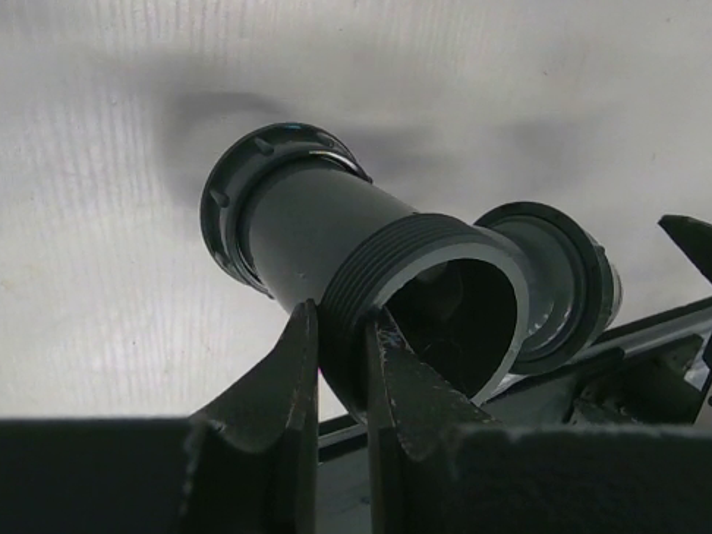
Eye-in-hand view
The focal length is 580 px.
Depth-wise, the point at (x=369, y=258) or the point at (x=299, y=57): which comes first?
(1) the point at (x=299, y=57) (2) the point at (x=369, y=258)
(2) the point at (x=369, y=258)
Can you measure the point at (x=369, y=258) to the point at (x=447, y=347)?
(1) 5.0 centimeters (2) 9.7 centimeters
(1) 5.0 centimeters
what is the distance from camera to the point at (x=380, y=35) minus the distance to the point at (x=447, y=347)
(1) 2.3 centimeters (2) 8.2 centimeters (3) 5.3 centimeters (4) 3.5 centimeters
(2) 8.2 centimeters
